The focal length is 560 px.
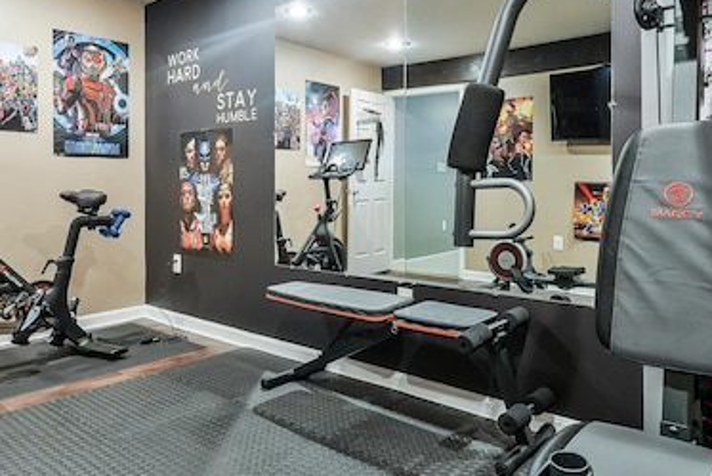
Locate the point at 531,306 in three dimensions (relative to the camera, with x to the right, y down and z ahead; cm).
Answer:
(76, 29, 254)

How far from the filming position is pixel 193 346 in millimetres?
3673

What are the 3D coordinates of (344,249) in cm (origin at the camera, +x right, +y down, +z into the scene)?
(-8, 6, 333)

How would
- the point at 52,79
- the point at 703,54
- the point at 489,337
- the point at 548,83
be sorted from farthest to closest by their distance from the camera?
the point at 52,79 > the point at 548,83 > the point at 489,337 > the point at 703,54

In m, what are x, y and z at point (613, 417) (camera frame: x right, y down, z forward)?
(0.99, 0.69, 2.33)

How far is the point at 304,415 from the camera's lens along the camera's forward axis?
8.71 feet

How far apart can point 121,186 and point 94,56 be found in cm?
100

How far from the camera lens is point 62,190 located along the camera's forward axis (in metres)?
3.79

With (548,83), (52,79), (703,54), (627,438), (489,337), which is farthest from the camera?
(52,79)

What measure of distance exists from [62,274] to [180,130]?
137 centimetres

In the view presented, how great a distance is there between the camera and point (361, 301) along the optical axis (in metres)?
2.73

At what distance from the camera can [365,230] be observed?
328 centimetres

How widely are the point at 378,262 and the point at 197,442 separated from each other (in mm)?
1345

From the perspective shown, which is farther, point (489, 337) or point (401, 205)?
point (401, 205)

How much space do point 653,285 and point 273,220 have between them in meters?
2.53

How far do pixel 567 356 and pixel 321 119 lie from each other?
1.92m

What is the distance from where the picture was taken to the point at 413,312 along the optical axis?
8.15 feet

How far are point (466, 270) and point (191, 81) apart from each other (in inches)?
96.7

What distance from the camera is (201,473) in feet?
6.92

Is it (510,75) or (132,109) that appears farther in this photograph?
(132,109)

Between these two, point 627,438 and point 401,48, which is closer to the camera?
point 627,438

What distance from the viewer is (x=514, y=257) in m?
2.72

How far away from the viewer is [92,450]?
225cm
